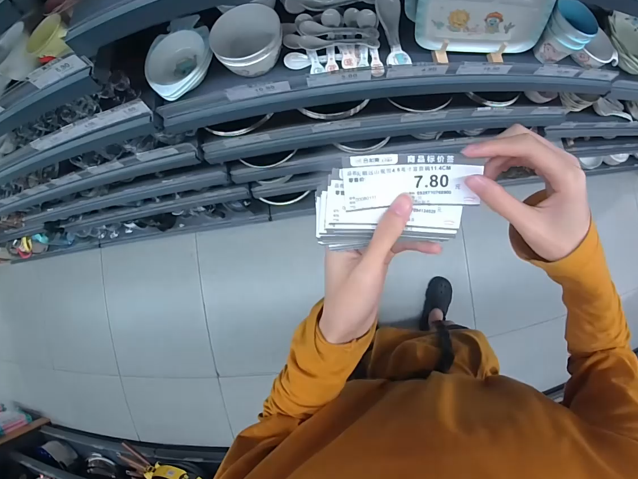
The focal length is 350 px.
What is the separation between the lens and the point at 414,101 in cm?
68.3

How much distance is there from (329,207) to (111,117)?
0.462 meters

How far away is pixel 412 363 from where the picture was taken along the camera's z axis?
1.742ft

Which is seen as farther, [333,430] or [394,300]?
[394,300]

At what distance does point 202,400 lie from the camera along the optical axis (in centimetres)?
152.0

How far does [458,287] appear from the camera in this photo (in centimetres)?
144.7

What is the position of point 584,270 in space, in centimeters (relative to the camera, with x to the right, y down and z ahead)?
(20.6, 2.7, 21.2)

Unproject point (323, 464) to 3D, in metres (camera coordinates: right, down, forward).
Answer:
(-0.002, 0.191, 0.250)

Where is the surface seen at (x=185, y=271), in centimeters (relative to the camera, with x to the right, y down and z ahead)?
(-63.2, 15.3, 154.3)

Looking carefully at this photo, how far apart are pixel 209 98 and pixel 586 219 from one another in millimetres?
525

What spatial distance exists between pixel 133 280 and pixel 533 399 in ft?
5.651

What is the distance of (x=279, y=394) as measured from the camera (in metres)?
0.370

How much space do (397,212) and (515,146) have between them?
3.70 inches

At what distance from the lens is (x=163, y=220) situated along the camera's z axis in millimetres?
1330

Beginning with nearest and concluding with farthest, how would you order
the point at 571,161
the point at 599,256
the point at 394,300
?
the point at 571,161 → the point at 599,256 → the point at 394,300

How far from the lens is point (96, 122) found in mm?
478

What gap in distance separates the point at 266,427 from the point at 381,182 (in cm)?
30.3

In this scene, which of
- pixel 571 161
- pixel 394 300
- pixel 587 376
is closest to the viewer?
pixel 571 161

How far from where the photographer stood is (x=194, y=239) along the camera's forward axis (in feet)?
5.054

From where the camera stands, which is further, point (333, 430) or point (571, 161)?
point (333, 430)

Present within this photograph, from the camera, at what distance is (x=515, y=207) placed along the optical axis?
211mm

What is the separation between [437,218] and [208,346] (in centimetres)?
149.4

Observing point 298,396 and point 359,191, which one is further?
point 298,396
